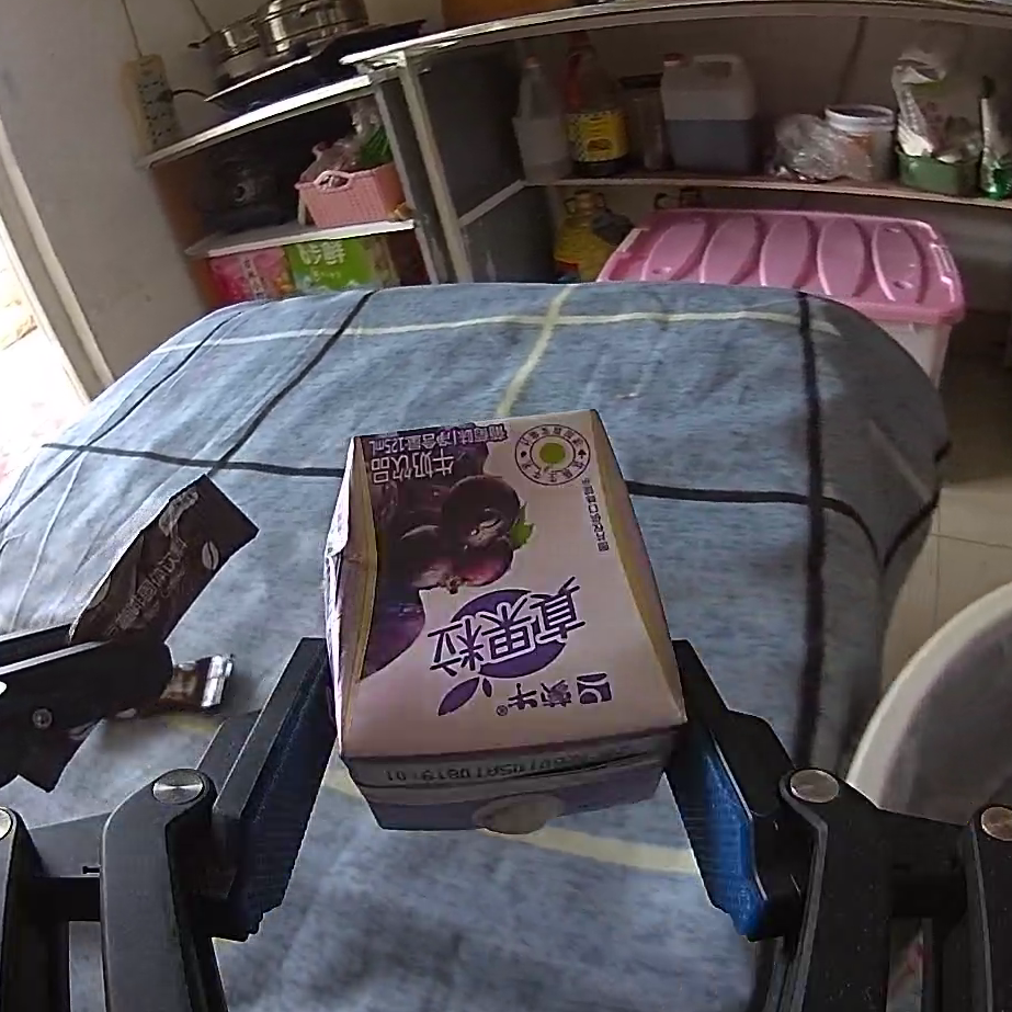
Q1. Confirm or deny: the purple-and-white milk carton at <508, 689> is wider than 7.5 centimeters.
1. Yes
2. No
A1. 2

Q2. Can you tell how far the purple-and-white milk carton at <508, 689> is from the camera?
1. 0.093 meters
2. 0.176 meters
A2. 1

